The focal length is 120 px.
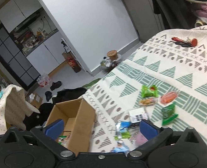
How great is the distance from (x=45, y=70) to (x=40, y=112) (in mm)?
1380

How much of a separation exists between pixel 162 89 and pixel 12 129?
15.87 inches

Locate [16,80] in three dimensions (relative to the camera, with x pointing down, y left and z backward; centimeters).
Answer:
(-12.2, 227.3, -246.2)

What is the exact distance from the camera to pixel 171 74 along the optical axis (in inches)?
15.21

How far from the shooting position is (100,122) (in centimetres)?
40.3

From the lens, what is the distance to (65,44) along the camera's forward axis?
1.567 metres

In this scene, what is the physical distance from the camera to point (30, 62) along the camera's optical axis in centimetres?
212.5

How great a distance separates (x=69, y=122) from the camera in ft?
1.534

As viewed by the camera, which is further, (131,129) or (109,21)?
(109,21)

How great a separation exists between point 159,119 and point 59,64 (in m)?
2.506

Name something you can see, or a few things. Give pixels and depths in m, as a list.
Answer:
- box (80,113): 0.352 m
- dark green packet (168,113): 0.264 m
- draped table (3,109): 0.441 m
- blue packet (123,126): 0.315 m

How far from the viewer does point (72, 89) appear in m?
1.231

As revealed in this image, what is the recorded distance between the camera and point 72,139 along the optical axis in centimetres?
28.8

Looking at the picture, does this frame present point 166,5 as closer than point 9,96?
Yes

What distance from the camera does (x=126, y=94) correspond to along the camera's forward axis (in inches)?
17.24

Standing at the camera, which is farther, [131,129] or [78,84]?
[78,84]

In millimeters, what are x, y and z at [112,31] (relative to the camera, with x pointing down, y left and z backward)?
(-702, -125, -1467)

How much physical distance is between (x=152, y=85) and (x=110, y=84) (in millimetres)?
202
